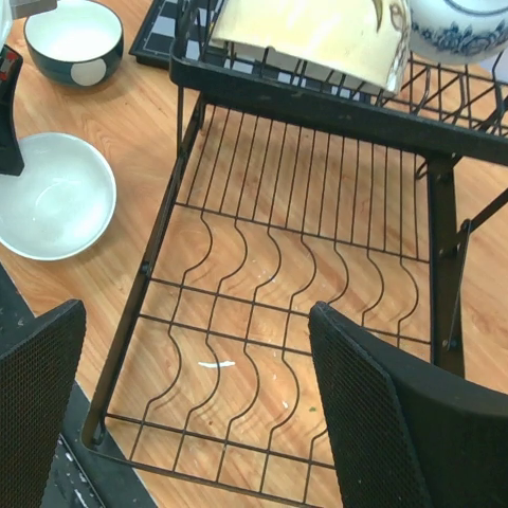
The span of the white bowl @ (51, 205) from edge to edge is 0.116 meters.
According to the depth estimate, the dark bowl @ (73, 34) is 0.563 meters from the camera.
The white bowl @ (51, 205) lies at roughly 0.443 meters from the camera.
